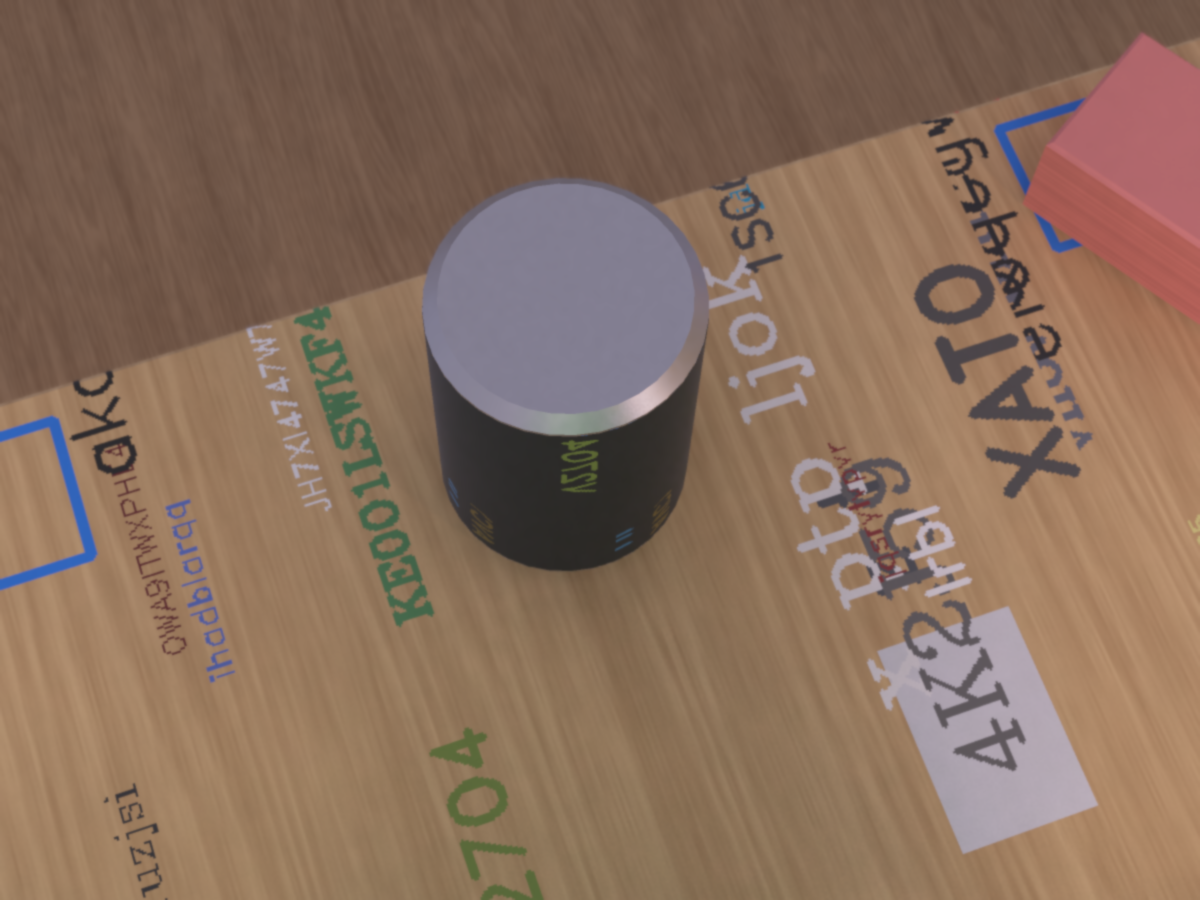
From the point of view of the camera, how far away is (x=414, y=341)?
0.68 m

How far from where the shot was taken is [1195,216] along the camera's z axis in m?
0.65

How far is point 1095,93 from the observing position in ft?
2.20

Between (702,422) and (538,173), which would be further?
(538,173)

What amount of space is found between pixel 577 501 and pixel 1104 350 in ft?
0.62

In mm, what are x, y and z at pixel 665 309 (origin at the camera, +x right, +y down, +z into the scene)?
(17, -36, 559)

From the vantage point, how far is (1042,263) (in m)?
0.69

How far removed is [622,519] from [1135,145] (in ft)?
0.65

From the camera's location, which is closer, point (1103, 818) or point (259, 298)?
point (1103, 818)

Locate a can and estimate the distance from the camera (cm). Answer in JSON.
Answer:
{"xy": [564, 370], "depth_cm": 55.2}

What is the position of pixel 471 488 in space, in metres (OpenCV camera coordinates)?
(-0.036, 0.011, 0.611)

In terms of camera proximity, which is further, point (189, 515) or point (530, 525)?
point (189, 515)

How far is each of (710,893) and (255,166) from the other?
111.8 centimetres

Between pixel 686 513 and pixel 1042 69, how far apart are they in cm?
112.0

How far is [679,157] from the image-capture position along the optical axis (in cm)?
164.8

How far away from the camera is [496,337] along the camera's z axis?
0.56m

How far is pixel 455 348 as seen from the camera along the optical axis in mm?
554

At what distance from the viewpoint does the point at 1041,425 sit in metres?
0.67
